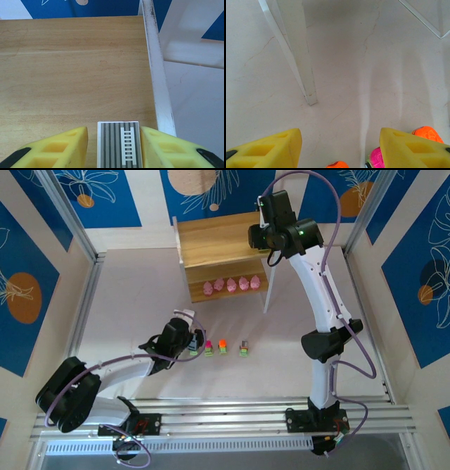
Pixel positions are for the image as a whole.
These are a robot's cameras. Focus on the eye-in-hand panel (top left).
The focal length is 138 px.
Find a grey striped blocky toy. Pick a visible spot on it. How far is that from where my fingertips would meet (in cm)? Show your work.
Where the fingertips would meet: pixel (113, 133), depth ~ 9.4 cm
Grey striped blocky toy: pixel (118, 143), depth ~ 8.0 cm
Ahead = object depth - fingertip depth = 8.0 - 9.4 = -1.4 cm
Right of the fingertips ~ 0.3 cm
Down from the fingertips ~ 0.1 cm
Distance = sqrt(ahead**2 + right**2 + down**2) = sqrt((-1.4)**2 + 0.3**2 + 0.1**2) = 1.4 cm
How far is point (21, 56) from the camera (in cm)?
15.1
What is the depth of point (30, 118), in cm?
12.4
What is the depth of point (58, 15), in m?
0.42
